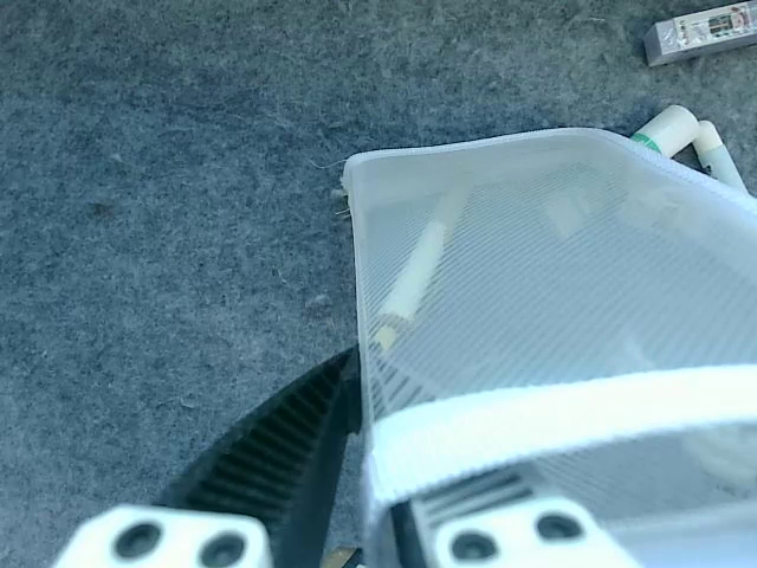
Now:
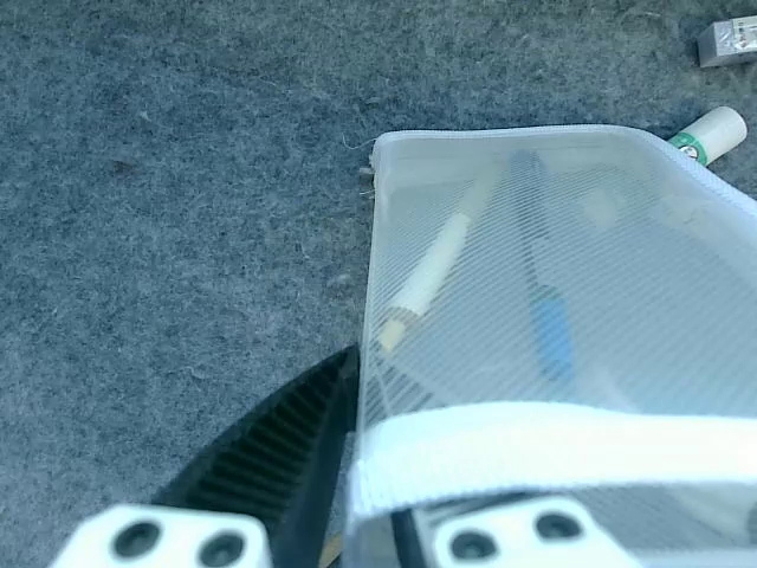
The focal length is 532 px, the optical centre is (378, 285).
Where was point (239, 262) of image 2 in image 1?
[219, 291]
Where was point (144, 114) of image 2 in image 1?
[117, 155]
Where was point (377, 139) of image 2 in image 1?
[347, 161]
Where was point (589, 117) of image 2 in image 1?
[545, 123]
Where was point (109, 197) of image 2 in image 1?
[89, 238]
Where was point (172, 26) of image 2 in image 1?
[137, 69]
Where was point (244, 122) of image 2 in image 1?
[213, 156]
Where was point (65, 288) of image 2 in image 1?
[53, 329]
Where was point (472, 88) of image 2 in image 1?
[430, 104]
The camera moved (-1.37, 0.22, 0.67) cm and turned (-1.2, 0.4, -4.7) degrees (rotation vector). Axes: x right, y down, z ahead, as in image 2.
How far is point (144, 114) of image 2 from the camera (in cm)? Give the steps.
Match in image 1: (117, 155)
Lens distortion: small
Without the rotation = (117, 155) rotated by (1.2, -0.4, 4.7) degrees = (123, 121)
Shift in x = 123 - 144 = -21 px
Pixels from centre = 123 - 378 = -255 px
Depth = (focal length × move right - pixels from centre × move ahead) / shift = (532 × (-1.37) - (-255) × 0.67) / (-21) = (-728.84 - (-170.85)) / (-21) = -557.99 / (-21) = 26.6 cm
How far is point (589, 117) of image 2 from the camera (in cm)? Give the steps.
Match in image 1: (545, 123)
Lens distortion: small
Without the rotation = (545, 123) rotated by (1.2, -0.4, 4.7) degrees = (555, 125)
Shift in x = 555 - 589 = -34 px
Pixels from centre = 555 - 378 = 177 px
Depth = (focal length × move right - pixels from centre × move ahead) / shift = (532 × (-1.37) - 177 × 0.67) / (-34) = (-728.84 - 118.59) / (-34) = -847.43 / (-34) = 24.9 cm
